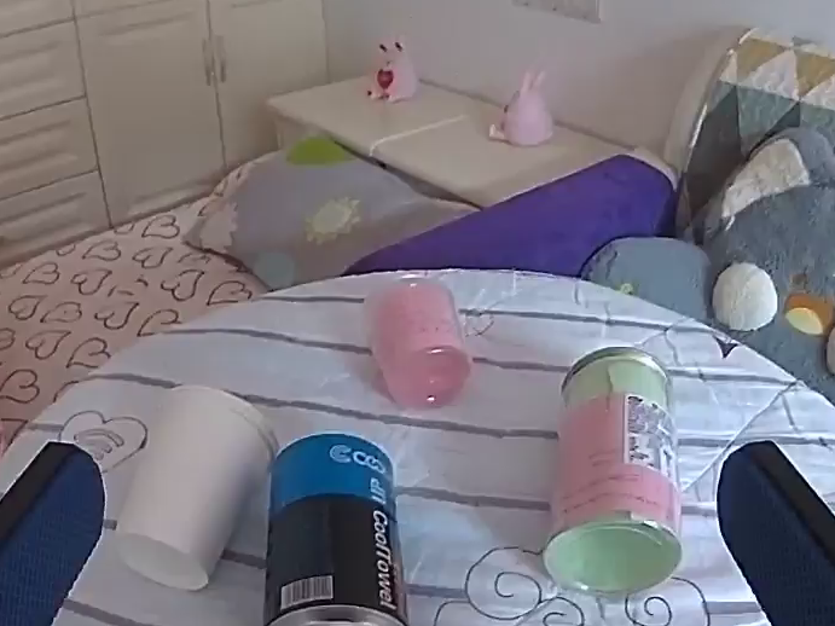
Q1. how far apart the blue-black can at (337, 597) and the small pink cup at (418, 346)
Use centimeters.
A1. 19.6

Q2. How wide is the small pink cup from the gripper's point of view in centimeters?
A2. 5.6

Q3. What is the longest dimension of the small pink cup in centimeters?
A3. 8.6

